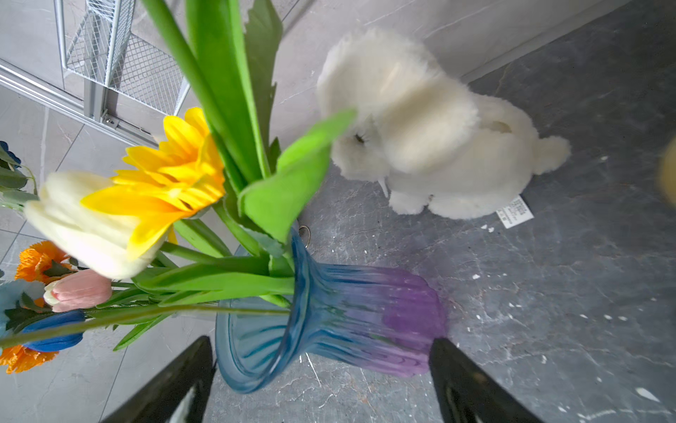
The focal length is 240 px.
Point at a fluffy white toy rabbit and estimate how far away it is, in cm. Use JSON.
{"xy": [421, 139], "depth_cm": 15.7}
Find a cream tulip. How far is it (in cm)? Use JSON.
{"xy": [84, 227], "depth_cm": 8.0}
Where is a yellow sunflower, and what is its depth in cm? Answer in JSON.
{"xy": [171, 176], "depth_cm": 9.1}
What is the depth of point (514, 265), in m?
0.239
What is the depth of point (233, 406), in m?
0.480
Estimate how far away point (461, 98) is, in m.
0.144
